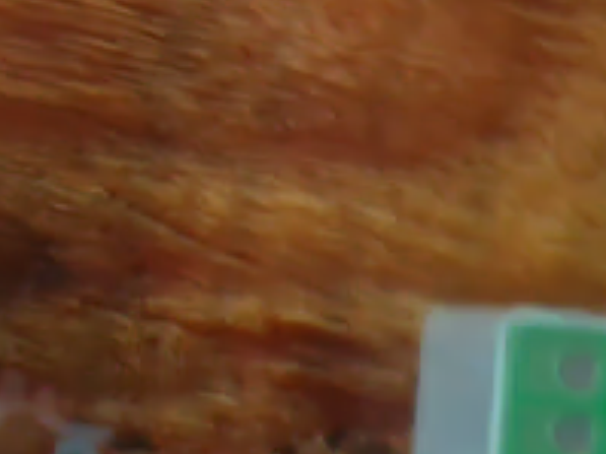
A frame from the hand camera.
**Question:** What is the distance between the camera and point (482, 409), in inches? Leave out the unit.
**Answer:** 15.9

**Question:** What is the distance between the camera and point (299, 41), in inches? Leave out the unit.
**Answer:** 20.2

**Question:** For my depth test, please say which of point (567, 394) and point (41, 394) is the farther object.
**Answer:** point (41, 394)

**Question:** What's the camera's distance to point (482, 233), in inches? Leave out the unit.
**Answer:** 20.4

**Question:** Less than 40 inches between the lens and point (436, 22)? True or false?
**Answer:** True

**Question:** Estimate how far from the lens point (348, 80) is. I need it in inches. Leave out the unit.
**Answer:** 20.3

